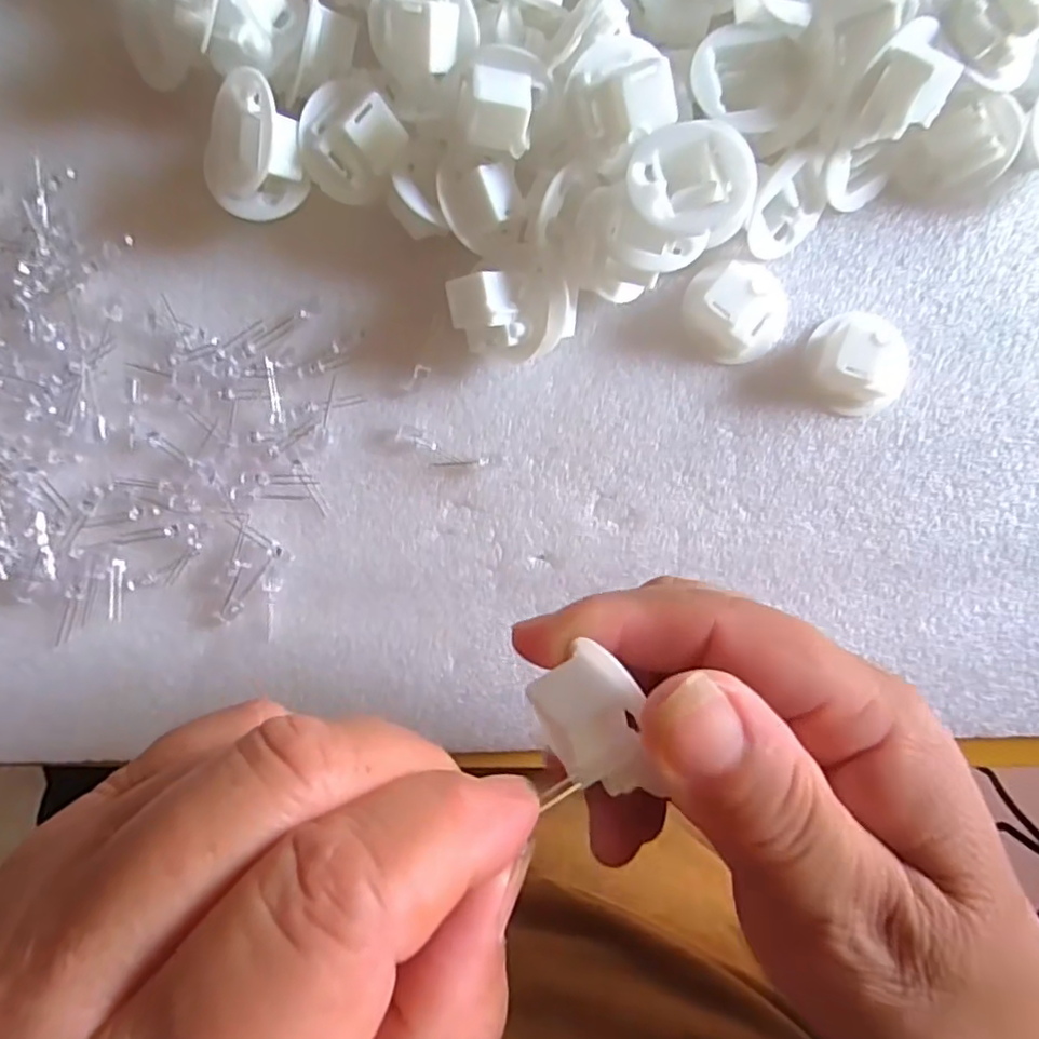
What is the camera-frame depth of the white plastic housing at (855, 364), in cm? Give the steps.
Edge pixels: (803, 364), (909, 364)
Real size across the view ≈ 3.4 cm
Size in pixels = 909 - 803 = 106 px
Focal length ≈ 680 px
Distance from the camera = focal length · real size / size in pixels = 680 · 3.4 / 106 = 21.8 cm
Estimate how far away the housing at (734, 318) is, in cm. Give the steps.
Edge pixels: (680, 311), (788, 311)
Real size across the view ≈ 3.4 cm
Size in pixels = 788 - 680 = 108 px
Distance from the camera = focal length · real size / size in pixels = 680 · 3.4 / 108 = 21.4 cm
